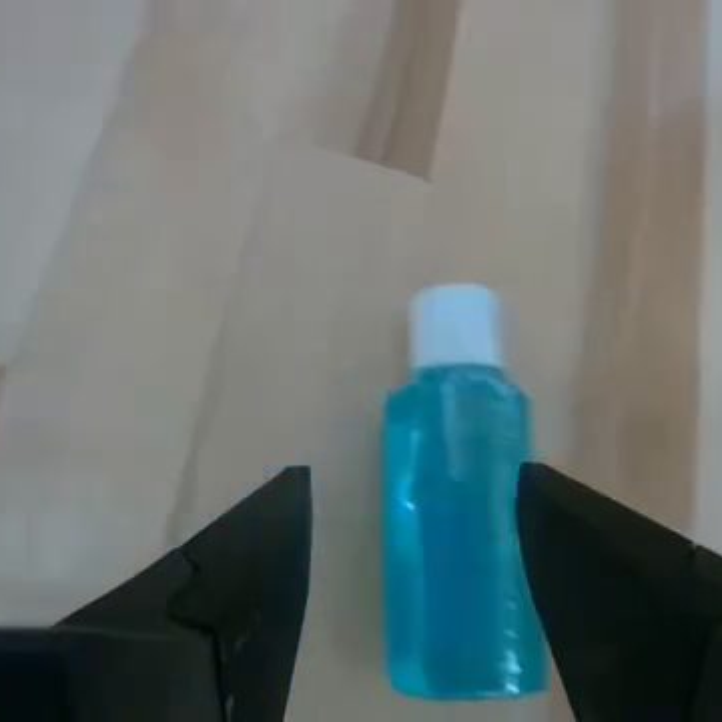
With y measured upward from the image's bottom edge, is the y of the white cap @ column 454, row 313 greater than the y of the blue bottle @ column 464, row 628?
Yes.
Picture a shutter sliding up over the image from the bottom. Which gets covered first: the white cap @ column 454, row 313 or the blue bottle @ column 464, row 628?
The blue bottle.
